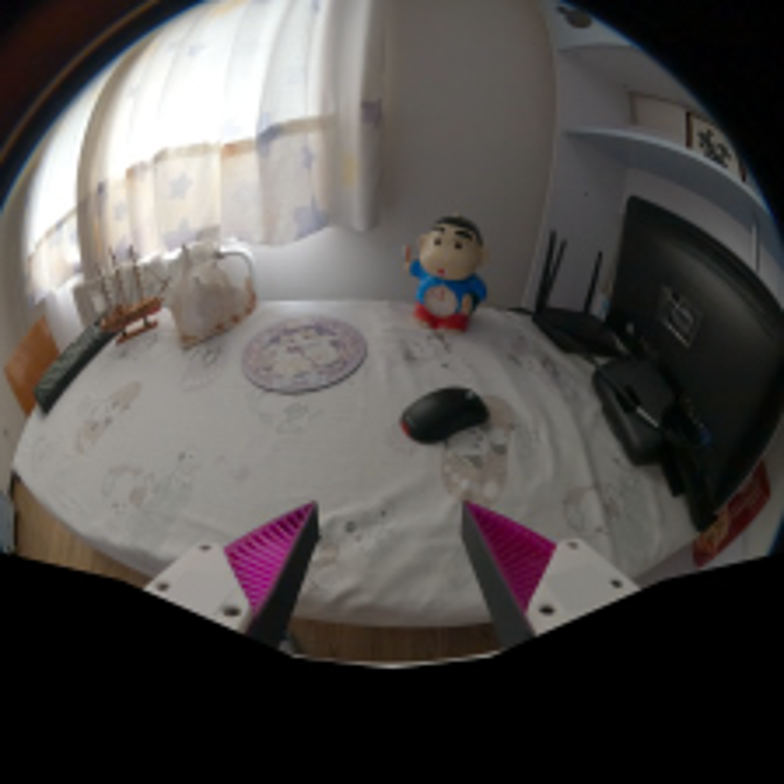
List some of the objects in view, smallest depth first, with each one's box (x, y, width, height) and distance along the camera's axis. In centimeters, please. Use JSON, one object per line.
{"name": "black computer mouse", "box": [402, 388, 88, 56], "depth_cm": 39.7}
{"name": "cartoon boy figurine", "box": [406, 217, 80, 115], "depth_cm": 47.3}
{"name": "round placemat", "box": [242, 315, 126, 77], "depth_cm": 51.7}

